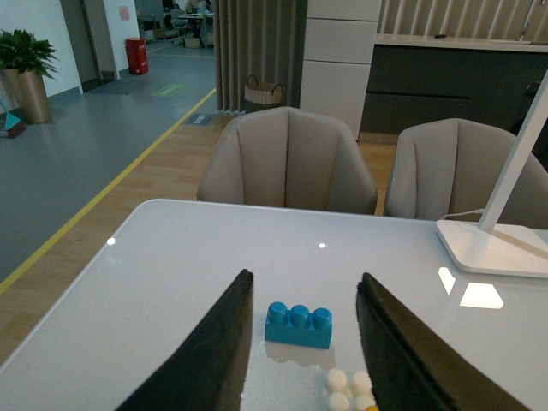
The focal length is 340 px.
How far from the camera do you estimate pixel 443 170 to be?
3.014ft

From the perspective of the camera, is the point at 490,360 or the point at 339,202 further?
the point at 339,202

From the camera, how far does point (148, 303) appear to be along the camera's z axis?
0.56 metres

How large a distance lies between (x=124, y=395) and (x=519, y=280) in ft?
2.30

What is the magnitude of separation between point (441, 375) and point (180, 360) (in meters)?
0.05

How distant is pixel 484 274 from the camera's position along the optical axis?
656 mm

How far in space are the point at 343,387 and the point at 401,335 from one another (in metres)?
0.41

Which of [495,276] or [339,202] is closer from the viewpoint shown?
[495,276]

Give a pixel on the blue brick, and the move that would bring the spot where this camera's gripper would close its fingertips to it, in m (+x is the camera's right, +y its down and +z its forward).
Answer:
(300, 324), offset (0.028, 0.135, 0.367)

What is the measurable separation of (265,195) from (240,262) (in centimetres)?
33.9

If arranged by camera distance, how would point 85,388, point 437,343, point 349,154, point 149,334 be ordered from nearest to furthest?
point 437,343 < point 85,388 < point 149,334 < point 349,154

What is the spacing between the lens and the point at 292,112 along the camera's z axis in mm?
902

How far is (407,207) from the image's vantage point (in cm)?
89.9

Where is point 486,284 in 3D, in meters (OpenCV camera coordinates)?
(0.399, 0.139, 0.633)

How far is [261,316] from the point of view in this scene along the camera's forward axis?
54.3 cm

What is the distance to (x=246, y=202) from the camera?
3.223 ft

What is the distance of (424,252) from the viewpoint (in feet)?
2.33

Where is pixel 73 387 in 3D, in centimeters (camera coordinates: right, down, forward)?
(-25.8, 22.8, 43.7)
